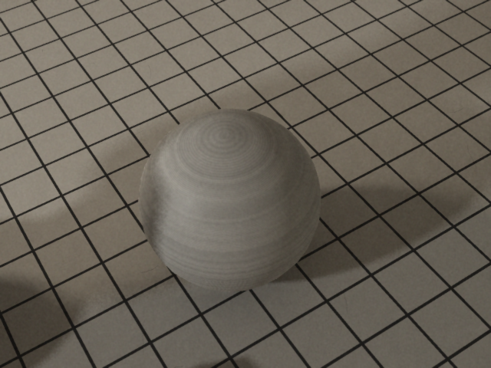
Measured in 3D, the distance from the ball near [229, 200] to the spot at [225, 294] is 0.06 m.
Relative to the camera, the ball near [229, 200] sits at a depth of 0.23 m.
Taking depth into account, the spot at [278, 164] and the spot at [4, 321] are 0.12 m apart.
